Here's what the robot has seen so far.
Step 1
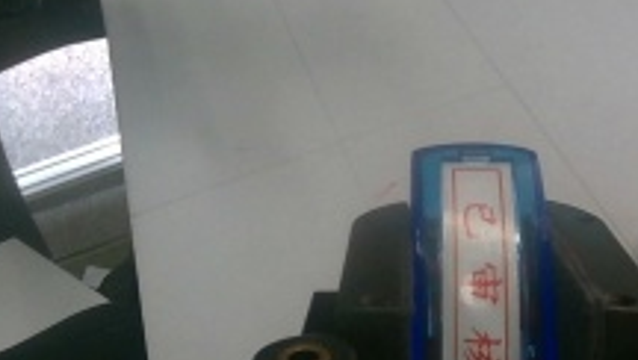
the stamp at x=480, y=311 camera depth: 3.3 inches.
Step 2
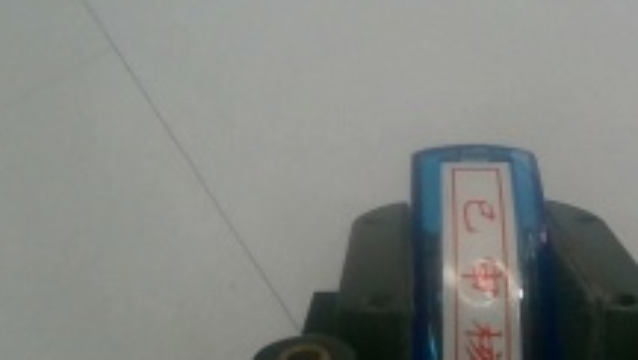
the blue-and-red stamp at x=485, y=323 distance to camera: 3.2 inches.
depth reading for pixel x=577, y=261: 3.2 inches.
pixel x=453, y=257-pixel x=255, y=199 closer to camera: Pixel x=453, y=257.
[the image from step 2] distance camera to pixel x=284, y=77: 7.8 inches.
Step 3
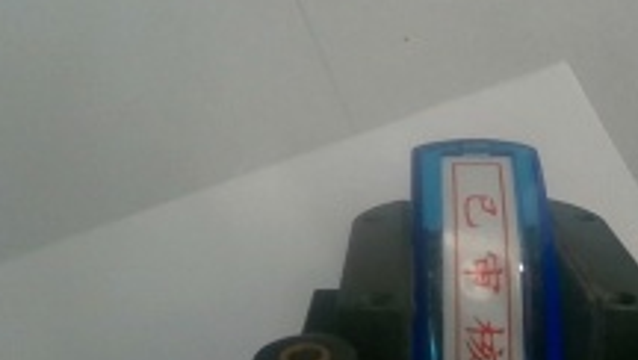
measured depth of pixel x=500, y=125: 5.9 inches.
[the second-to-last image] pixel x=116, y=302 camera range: 6.8 inches.
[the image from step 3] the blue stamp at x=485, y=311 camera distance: 3.0 inches.
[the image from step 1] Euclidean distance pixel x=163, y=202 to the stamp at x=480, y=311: 10.2 inches.
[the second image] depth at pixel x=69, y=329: 6.8 inches.
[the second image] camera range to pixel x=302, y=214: 6.9 inches.
